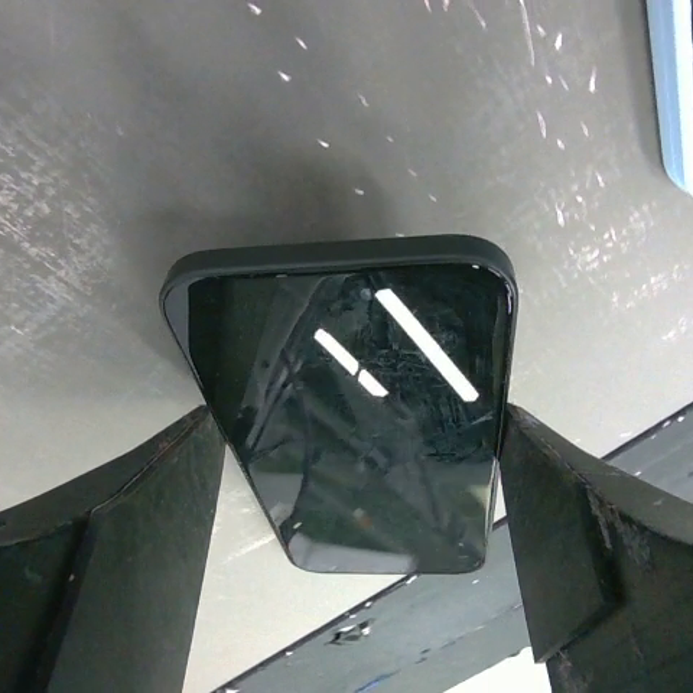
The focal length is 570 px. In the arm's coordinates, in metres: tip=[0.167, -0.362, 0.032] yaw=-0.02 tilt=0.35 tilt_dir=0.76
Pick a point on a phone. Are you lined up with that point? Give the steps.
Phone: at (351, 360)
Where the gripper would land: (360, 420)
Error right in the image ≈ -0.005 m
Error up in the image ≈ 0.030 m
Image right, in the arm's axes = (cos(yaw), sin(yaw)) = (cos(-0.02), sin(-0.02)) = (1.000, -0.020)
Image up, in the arm's axes = (-sin(yaw), cos(yaw)) = (0.020, 1.000)
Move = error right · image right + error up · image up = -0.005 · (1.000, -0.020) + 0.030 · (0.020, 1.000) = (-0.004, 0.030) m
Goal = tip + move = (0.167, -0.362) + (-0.004, 0.030) = (0.163, -0.332) m
Length of the move = √((-0.004)² + 0.030²) = 0.030 m
Lined up (within 0.02 m)? 0.030 ≥ 0.02, so no
